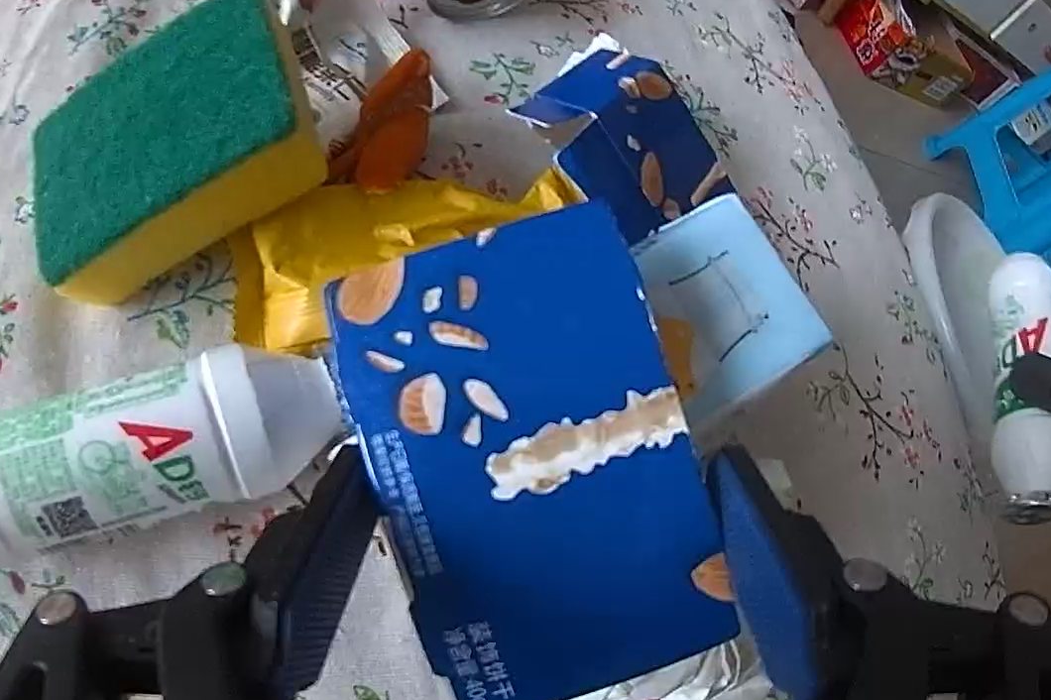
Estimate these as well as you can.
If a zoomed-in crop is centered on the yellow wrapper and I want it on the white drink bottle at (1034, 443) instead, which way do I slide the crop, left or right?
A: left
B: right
B
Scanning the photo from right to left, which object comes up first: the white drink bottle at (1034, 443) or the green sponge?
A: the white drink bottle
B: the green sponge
A
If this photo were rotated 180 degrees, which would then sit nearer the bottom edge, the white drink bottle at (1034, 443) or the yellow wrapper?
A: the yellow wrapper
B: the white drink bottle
A
